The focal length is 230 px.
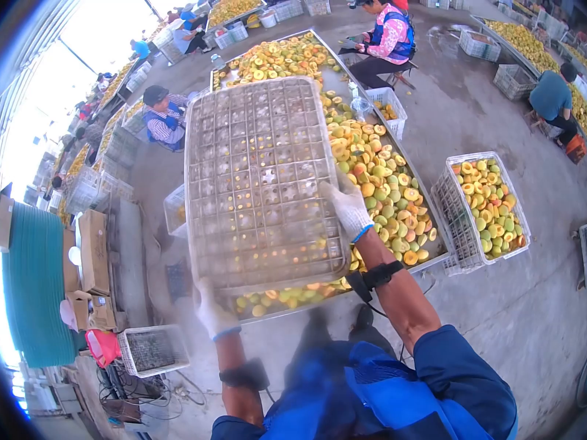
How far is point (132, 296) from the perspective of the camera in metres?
1.777

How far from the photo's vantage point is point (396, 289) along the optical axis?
0.361m

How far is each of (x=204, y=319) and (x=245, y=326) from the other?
108.9 cm

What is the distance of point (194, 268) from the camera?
17.79 inches

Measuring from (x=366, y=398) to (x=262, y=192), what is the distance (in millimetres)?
408

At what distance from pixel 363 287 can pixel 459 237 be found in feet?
2.434

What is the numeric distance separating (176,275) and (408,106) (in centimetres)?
210.6

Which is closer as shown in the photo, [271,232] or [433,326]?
[433,326]

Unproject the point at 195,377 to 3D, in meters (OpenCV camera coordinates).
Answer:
(-0.884, 1.336, 1.460)

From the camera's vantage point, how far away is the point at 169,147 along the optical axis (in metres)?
1.930

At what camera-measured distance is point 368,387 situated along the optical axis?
20.9 centimetres

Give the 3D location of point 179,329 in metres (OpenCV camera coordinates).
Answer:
(-0.912, 0.835, 1.446)

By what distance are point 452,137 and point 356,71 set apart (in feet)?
2.850

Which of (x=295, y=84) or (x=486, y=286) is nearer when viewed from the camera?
(x=295, y=84)

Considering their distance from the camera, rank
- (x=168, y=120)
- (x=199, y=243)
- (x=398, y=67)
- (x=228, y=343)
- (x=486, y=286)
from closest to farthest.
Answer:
(x=228, y=343), (x=199, y=243), (x=486, y=286), (x=398, y=67), (x=168, y=120)

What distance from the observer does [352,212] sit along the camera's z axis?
0.426m

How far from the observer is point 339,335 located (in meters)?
1.062

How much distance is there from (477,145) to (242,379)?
1768mm

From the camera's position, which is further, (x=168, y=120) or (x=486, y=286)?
(x=168, y=120)

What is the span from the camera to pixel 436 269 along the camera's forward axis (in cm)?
108.4

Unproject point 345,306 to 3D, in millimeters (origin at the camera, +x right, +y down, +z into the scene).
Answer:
(268, 456, 1102)

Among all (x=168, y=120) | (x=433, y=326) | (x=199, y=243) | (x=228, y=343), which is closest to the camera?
(x=433, y=326)

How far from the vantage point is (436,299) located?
1051 millimetres
